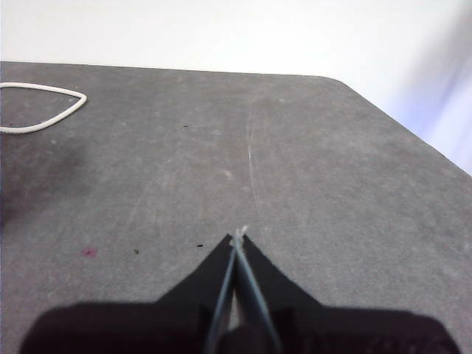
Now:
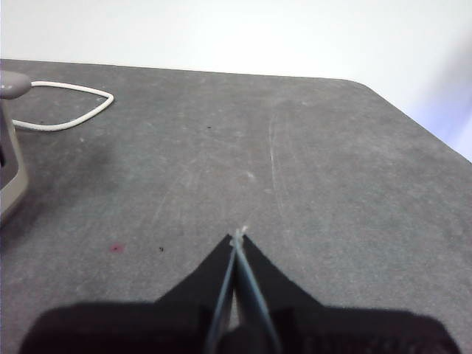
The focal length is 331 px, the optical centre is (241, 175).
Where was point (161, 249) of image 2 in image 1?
[137, 252]
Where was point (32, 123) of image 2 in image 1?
[0, 126]
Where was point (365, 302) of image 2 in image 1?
[341, 296]
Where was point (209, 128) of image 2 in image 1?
[185, 127]
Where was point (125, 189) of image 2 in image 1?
[98, 192]
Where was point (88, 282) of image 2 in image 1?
[60, 288]
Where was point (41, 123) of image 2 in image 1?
[10, 126]
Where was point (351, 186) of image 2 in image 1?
[328, 182]
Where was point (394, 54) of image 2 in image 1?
[369, 50]
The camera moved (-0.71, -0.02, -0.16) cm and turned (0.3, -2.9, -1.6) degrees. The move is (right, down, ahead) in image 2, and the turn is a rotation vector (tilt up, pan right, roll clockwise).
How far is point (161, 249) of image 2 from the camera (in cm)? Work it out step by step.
In image 1: (137, 252)
Lens distortion: small
Corrected for the turn = (137, 252) rotated by (-0.3, 2.9, 1.6) degrees = (153, 250)
Shift in x = 153 - 161 = -8 px, too small to triangulate
Depth by eye ~ 28.1 cm
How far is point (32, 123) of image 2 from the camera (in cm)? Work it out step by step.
In image 1: (0, 126)
Lens distortion: small
Corrected for the turn = (0, 126) rotated by (-0.3, 2.9, 1.6) degrees = (26, 123)
Shift in x = 26 - 32 = -6 px, too small to triangulate
Depth by eye ~ 44.3 cm
